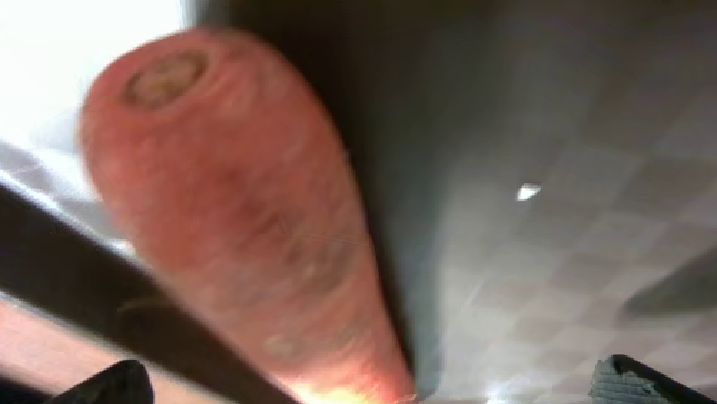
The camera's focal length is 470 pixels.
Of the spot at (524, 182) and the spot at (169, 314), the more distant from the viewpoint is the spot at (169, 314).
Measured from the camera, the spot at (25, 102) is 76mm away.
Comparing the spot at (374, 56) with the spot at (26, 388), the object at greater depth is the spot at (26, 388).
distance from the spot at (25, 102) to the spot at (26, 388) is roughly 176mm
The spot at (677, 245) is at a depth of 83mm.
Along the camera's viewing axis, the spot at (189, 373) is 119mm out.
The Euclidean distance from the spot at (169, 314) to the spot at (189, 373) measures 17mm.
